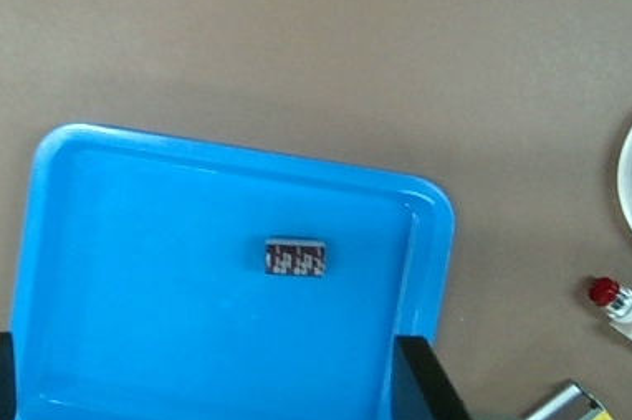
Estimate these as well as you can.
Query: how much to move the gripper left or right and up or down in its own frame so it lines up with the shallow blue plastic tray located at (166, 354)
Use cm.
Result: You'd move 5.5 cm left and 15.9 cm down.
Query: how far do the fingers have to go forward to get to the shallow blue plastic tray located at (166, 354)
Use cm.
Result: Roughly 35.9 cm ahead of the tips.
